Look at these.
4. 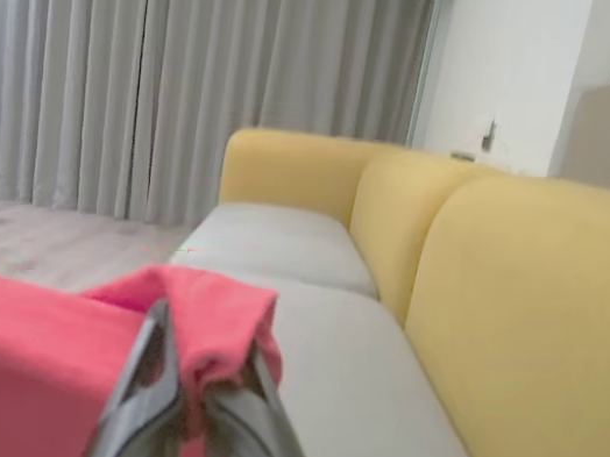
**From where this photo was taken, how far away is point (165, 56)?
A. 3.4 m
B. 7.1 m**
A. 3.4 m

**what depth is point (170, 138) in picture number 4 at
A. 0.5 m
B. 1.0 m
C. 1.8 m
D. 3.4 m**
D. 3.4 m

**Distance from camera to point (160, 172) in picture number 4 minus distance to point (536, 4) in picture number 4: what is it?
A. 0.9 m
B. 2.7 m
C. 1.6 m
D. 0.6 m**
C. 1.6 m

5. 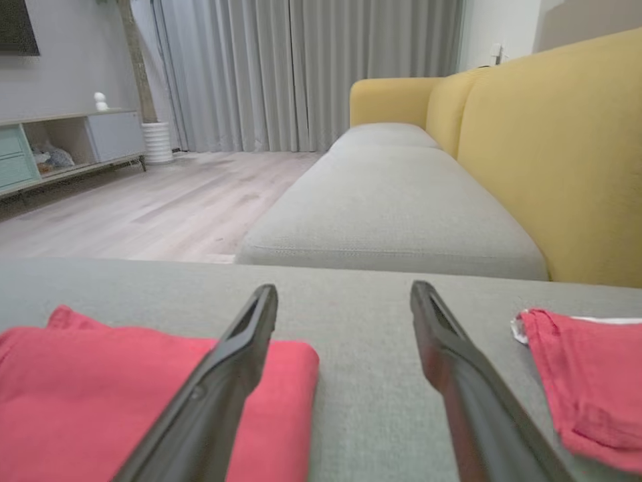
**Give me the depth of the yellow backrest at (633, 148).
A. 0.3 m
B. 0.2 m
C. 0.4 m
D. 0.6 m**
C. 0.4 m

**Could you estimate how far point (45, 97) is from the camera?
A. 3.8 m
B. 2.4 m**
B. 2.4 m

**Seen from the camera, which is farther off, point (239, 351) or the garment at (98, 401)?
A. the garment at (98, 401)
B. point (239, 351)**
A. the garment at (98, 401)

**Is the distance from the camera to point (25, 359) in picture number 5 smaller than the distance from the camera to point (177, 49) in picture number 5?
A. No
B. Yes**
B. Yes

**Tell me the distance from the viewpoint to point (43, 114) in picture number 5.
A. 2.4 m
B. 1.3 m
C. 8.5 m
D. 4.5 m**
A. 2.4 m

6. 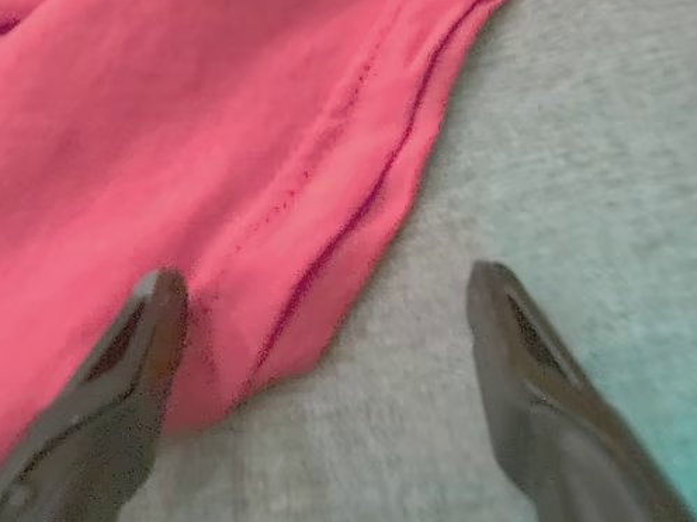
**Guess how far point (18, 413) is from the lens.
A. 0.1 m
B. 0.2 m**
A. 0.1 m

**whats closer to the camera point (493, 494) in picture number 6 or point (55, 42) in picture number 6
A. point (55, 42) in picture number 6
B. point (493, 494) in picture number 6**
B. point (493, 494) in picture number 6

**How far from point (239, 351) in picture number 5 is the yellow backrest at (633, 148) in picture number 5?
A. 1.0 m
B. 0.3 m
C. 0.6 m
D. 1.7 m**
C. 0.6 m

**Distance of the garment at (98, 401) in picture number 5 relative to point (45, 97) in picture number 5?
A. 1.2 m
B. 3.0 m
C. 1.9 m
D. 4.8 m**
B. 3.0 m

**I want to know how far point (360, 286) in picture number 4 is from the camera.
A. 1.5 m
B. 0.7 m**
A. 1.5 m

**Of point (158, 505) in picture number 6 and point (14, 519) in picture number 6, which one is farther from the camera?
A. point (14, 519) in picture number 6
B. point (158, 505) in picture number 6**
B. point (158, 505) in picture number 6

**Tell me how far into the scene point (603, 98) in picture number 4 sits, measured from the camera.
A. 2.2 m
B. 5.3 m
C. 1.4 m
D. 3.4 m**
C. 1.4 m

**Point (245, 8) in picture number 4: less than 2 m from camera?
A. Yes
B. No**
B. No

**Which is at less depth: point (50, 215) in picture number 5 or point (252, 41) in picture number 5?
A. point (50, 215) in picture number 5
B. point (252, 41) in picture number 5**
A. point (50, 215) in picture number 5

